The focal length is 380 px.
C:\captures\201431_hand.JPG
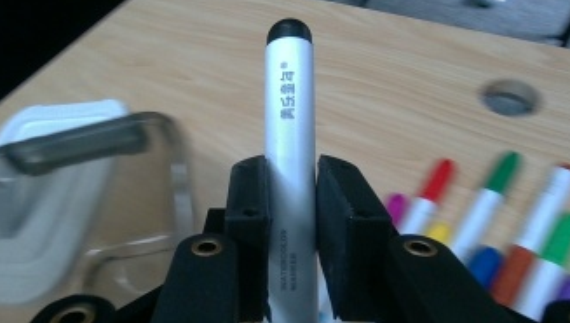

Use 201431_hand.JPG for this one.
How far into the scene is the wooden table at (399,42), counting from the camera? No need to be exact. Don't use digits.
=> four hundred forty-one millimetres
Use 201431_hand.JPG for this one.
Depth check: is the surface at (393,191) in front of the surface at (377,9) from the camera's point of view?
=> yes
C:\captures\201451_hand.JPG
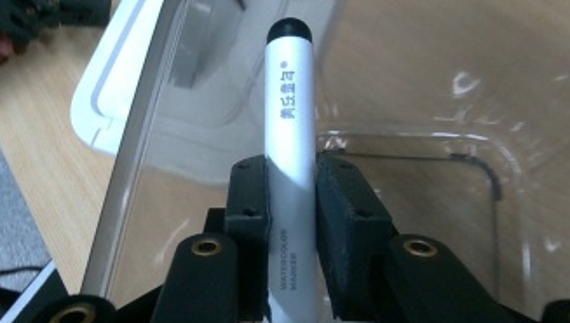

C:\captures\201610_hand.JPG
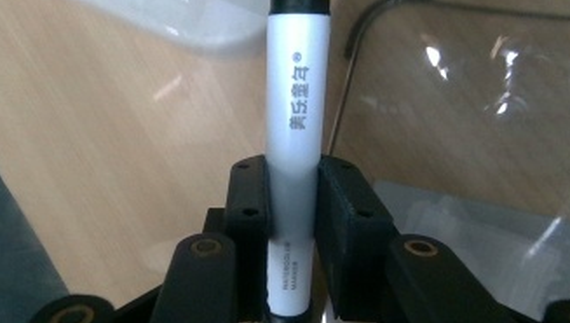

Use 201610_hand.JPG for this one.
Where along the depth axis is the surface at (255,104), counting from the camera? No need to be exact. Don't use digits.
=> one hundred forty-five millimetres
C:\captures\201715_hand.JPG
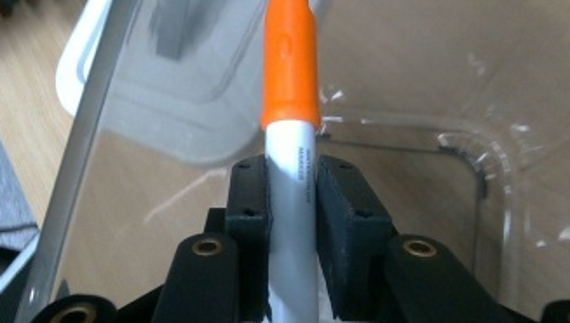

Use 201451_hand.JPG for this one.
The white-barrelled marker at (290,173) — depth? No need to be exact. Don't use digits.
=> ninety-eight millimetres
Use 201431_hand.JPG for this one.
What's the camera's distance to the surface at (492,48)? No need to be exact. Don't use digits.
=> four hundred sixteen millimetres
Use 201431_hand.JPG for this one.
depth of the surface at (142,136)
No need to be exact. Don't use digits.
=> two hundred forty-six millimetres
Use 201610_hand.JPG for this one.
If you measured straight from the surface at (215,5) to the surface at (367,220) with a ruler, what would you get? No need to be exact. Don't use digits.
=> one hundred one millimetres
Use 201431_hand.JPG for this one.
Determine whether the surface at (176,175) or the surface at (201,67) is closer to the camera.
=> the surface at (176,175)
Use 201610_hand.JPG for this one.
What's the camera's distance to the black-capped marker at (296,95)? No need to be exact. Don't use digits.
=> ninety-three millimetres
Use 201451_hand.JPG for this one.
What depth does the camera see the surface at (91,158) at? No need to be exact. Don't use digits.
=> two hundred sixty-seven millimetres
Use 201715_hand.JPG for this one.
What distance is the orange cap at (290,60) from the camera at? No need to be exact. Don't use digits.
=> one hundred millimetres
